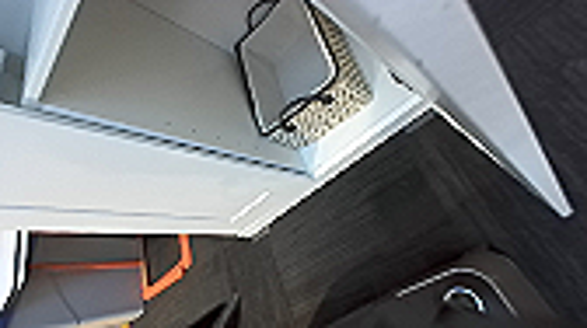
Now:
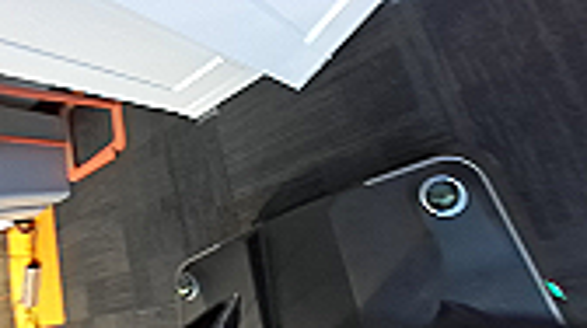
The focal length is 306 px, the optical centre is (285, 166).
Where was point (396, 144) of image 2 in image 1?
[438, 258]
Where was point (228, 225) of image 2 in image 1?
out of view
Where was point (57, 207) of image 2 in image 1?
[132, 325]
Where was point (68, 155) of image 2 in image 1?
[142, 274]
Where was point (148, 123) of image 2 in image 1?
[210, 242]
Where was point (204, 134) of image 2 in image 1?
[260, 251]
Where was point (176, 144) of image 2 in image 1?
[236, 262]
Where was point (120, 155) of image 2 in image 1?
[187, 273]
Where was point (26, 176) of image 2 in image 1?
[109, 298]
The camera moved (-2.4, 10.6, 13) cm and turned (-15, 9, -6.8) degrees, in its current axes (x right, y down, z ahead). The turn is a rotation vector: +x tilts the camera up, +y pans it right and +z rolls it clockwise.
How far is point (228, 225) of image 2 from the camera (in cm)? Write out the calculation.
In image 1: out of view, so can't triangulate
Depth ≈ 96.1 cm
